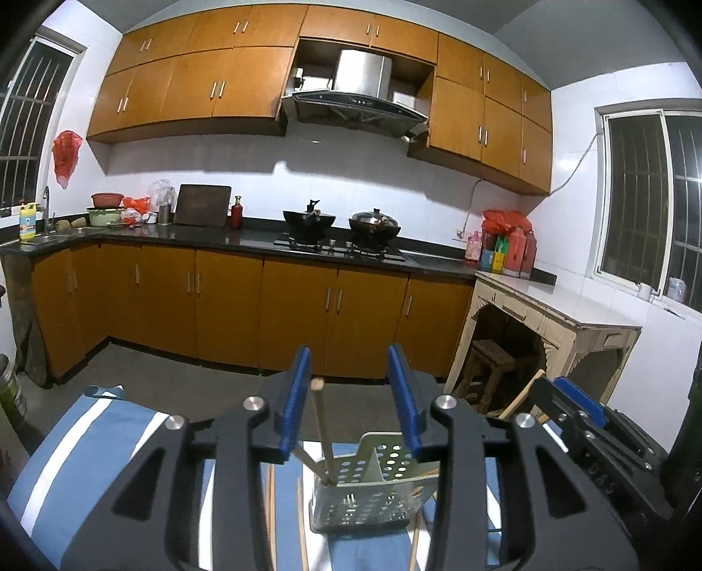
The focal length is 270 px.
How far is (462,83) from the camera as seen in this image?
4.350ft

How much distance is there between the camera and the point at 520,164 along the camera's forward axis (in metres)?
1.532

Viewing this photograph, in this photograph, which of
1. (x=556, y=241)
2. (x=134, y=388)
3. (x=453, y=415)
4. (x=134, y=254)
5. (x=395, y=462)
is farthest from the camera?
(x=556, y=241)

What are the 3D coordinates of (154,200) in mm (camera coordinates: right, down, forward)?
(-1465, -641, 1555)

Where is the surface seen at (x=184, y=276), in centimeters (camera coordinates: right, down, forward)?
(-90.0, -5.7, 126.6)

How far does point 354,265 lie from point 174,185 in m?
1.523

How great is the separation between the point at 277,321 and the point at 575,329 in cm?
138.9

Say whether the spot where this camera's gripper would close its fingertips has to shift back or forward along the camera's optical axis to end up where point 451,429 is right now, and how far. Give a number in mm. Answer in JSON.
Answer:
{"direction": "back", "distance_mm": 59}

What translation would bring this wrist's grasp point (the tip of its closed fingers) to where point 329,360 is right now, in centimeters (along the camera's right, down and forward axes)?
(-11.8, 39.2, 138.9)

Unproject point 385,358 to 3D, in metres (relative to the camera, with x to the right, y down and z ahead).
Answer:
(0.212, 0.426, 1.559)

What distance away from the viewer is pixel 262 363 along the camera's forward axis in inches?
58.16

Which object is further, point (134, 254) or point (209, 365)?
point (209, 365)

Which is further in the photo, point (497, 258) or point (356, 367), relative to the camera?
point (497, 258)

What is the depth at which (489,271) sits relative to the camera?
70.02 inches

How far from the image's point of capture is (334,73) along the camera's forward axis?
1.328 meters

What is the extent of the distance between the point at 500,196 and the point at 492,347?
4.565ft

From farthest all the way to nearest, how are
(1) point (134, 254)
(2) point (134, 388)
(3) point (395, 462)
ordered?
(1) point (134, 254), (2) point (134, 388), (3) point (395, 462)

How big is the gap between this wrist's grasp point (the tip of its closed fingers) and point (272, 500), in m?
0.298

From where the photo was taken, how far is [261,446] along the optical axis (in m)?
0.067

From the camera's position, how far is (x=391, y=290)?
143.5cm

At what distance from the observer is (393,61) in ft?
4.403

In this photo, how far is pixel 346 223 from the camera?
1.872 metres

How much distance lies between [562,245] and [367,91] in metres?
1.728

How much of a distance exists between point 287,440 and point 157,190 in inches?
85.98

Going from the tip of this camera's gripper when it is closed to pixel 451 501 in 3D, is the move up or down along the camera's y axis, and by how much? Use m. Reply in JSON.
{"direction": "down", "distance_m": 0.017}

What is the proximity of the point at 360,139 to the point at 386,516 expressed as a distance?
2.000 m
